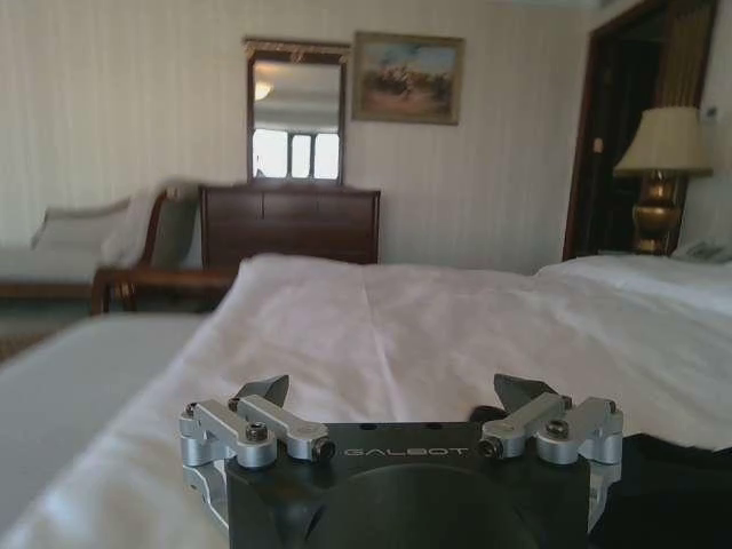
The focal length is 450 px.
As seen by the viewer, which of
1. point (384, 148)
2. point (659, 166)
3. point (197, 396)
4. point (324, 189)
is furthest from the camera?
point (384, 148)

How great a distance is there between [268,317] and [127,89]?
3018 millimetres

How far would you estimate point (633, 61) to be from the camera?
310.7 cm

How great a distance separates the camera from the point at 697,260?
75.95 inches

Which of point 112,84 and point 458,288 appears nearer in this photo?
point 458,288

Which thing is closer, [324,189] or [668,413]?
[668,413]

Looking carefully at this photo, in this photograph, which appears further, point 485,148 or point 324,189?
point 485,148

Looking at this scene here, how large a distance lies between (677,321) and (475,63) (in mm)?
2928

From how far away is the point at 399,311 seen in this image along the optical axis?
2.828 ft

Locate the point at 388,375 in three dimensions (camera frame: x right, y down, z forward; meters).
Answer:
(0.025, 0.119, 0.563)

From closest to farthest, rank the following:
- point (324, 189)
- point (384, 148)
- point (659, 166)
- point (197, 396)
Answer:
point (197, 396)
point (659, 166)
point (324, 189)
point (384, 148)

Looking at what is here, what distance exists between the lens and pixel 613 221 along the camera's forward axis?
3.33 meters

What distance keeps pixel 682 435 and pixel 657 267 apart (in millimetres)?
1064

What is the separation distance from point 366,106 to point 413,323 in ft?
9.20

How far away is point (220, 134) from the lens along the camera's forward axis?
10.522 feet

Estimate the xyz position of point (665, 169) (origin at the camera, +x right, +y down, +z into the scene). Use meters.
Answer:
(1.405, -0.524, 2.118)

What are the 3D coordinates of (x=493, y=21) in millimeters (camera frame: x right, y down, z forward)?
(906, -1871, 3231)

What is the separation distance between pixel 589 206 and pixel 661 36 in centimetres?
114.9

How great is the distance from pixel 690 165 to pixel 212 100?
290.3cm

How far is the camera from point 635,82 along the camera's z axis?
10.225ft

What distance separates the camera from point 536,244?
11.722 feet

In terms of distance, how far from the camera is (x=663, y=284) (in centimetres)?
115.7

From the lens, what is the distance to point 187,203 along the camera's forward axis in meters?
2.86
